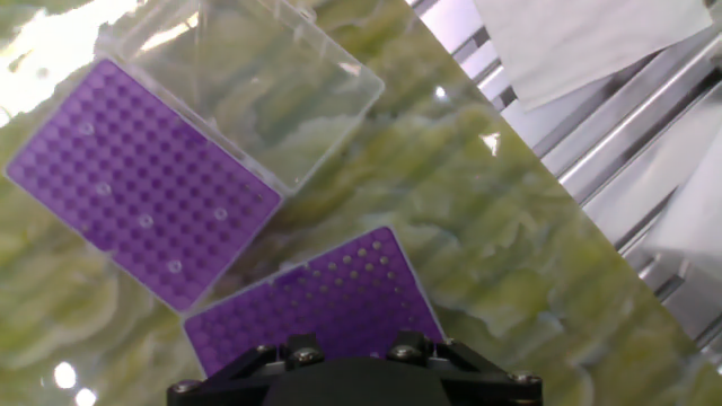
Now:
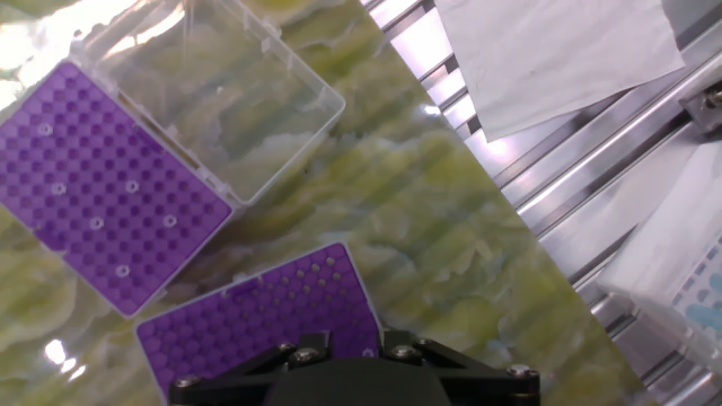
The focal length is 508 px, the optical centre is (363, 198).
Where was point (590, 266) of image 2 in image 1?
[634, 231]
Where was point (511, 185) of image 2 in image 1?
[551, 154]
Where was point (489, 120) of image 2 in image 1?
[523, 90]
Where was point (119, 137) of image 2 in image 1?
[161, 131]
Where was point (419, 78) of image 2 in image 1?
[451, 52]
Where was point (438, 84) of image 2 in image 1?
[470, 57]
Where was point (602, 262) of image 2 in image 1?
[647, 225]
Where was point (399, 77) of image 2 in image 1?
[431, 52]
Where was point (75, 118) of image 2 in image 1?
[115, 116]
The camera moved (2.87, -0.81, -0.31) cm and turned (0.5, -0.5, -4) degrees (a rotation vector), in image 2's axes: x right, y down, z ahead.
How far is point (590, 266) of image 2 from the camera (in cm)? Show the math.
Match in image 1: (634, 231)
Lens distortion: small
Corrected for the turn = (634, 231) rotated by (-0.5, 0.5, 4) degrees = (637, 255)
Parallax in x = 637 - 590 = 47 px
Pixels from centre = 637 - 363 = 274 px
Depth = (focal length × move right - pixels from centre × move ahead) / parallax = (508 × 2.87 - 274 × (-0.31)) / 47 = (1457.96 - (-84.94)) / 47 = 1542.9 / 47 = 32.8 cm
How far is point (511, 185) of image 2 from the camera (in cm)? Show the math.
Match in image 1: (551, 154)
Lens distortion: small
Corrected for the turn = (551, 154) rotated by (-0.5, 0.5, 4) degrees = (558, 172)
Parallax in x = 558 - 511 = 47 px
Pixels from centre = 558 - 363 = 195 px
Depth = (focal length × move right - pixels from centre × move ahead) / parallax = (508 × 2.87 - 195 × (-0.31)) / 47 = (1457.96 - (-60.45)) / 47 = 1518.41 / 47 = 32.3 cm
